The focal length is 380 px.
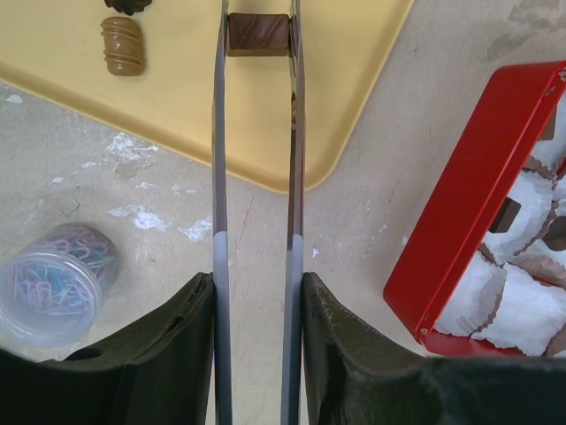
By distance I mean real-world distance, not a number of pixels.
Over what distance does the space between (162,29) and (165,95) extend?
0.038m

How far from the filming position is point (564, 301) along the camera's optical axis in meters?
0.311

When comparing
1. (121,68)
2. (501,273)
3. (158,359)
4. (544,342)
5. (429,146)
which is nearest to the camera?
(158,359)

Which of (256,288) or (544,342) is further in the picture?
(544,342)

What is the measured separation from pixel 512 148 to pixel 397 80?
3.34 inches

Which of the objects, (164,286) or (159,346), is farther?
(164,286)

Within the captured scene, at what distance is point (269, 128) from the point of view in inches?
9.97

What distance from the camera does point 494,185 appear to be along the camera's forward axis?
0.232m

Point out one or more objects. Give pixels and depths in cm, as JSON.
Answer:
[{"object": "yellow tray", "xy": [33, 53], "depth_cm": 21.9}, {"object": "brown rectangular chocolate", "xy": [259, 34], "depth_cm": 19.9}]

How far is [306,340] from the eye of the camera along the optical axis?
121 millimetres

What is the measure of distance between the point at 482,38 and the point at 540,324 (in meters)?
0.233

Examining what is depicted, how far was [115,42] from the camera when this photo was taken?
211 mm

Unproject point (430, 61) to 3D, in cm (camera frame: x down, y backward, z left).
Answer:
(-10.3, -25.9, -10.0)

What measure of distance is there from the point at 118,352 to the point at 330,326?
0.046 m

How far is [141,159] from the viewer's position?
0.248 m

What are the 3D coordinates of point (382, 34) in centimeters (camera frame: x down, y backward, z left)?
(-11.3, -24.3, -6.4)

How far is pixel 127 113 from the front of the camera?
23.7 centimetres

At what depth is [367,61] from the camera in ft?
0.812
